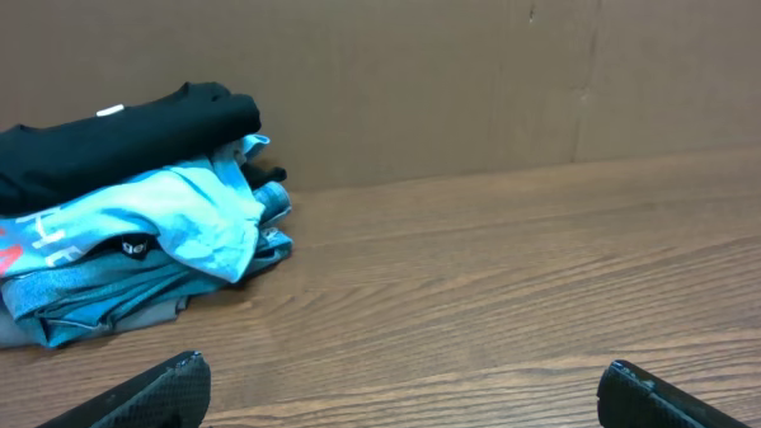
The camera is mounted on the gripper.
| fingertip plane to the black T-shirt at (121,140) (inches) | 11.0 |
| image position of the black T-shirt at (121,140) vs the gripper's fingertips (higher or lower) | higher |
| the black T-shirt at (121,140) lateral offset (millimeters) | left by 247 |
